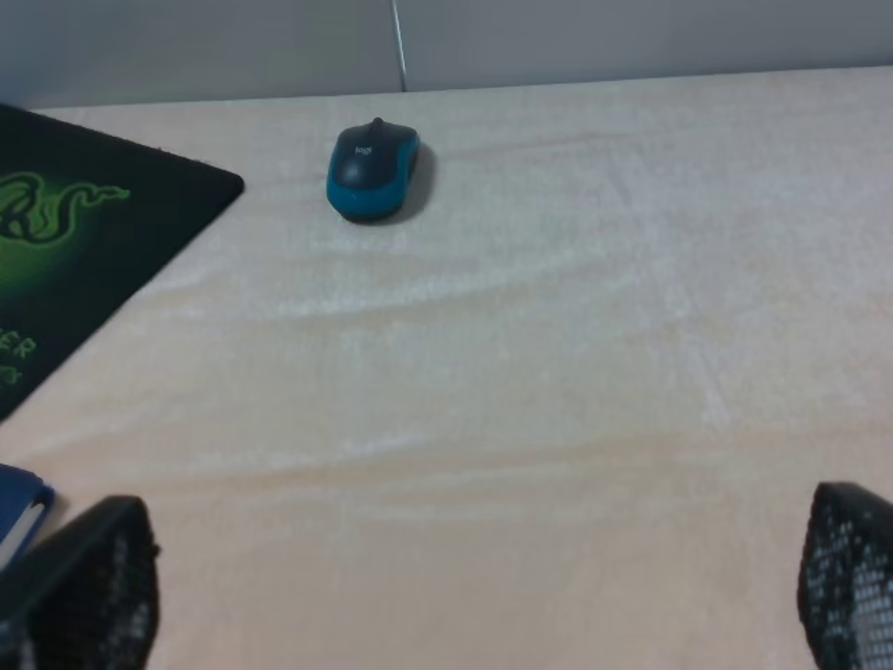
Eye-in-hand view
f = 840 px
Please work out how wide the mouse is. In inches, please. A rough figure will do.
Maybe 2 inches.

